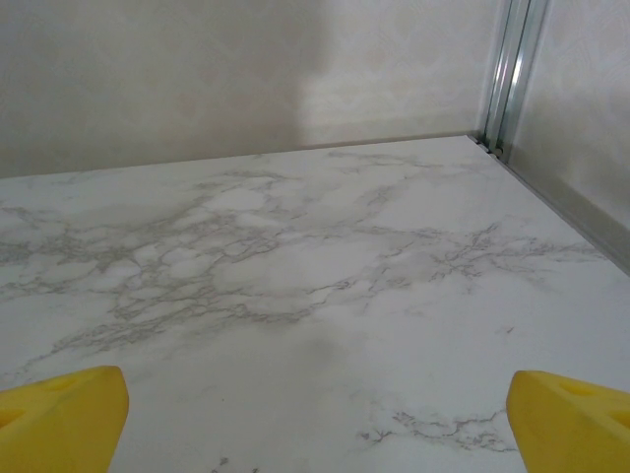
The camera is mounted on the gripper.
Depth of the spot at (239, 126) from the viewer?
About 18.5 inches

Which one's further back, the spot at (49, 396) or the spot at (543, 175)?
The spot at (543, 175)

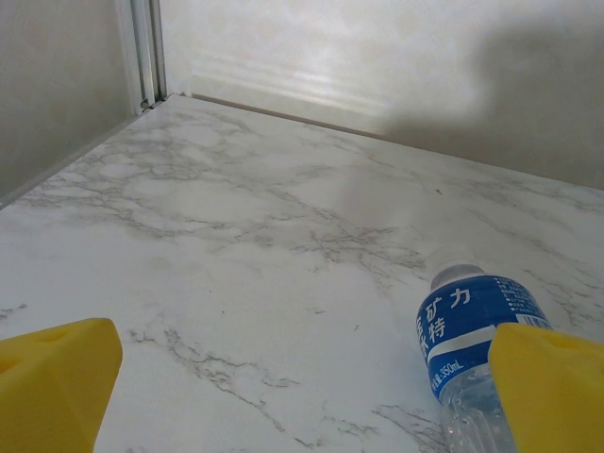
Depth of the spot at (249, 279) from the viewer?
About 9.8 inches

Which one's further back, the spot at (344, 58) or the spot at (493, 260)?
The spot at (344, 58)

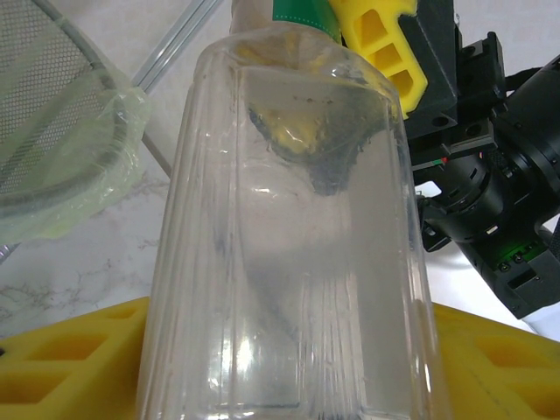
Depth of the spot at (150, 22) from the viewer?
About 27.3 inches

Which one's further back, the spot at (145, 200) or the spot at (108, 316)?
The spot at (145, 200)

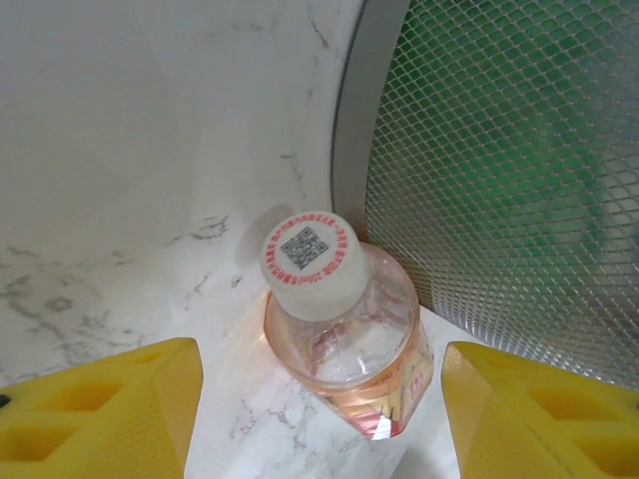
Depth of the spot at (486, 375) from the viewer?
About 2.9 inches

Which one's further back, the spot at (241, 241) or the spot at (441, 314)?
The spot at (441, 314)

